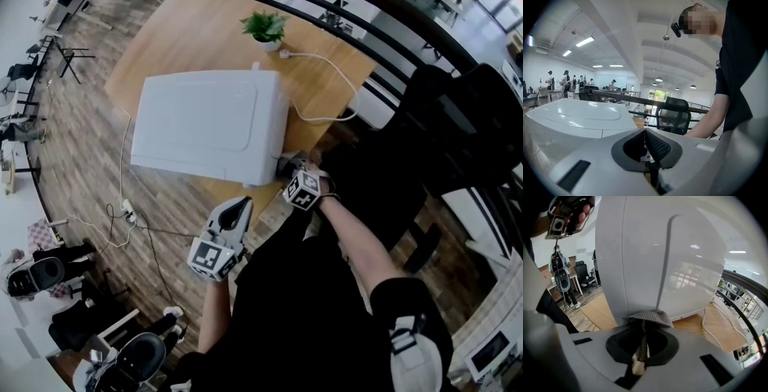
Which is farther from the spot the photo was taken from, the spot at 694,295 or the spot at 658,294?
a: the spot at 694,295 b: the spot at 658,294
a
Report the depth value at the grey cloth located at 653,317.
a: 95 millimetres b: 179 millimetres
a
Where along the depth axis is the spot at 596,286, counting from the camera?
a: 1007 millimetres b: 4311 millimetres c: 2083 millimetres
c
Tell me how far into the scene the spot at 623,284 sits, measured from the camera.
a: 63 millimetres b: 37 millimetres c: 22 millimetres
a
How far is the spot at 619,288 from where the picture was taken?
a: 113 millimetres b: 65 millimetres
b
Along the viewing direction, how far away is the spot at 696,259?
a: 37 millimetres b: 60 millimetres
b
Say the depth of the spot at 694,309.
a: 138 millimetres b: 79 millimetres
a
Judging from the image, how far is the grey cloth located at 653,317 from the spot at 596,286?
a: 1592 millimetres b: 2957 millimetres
b
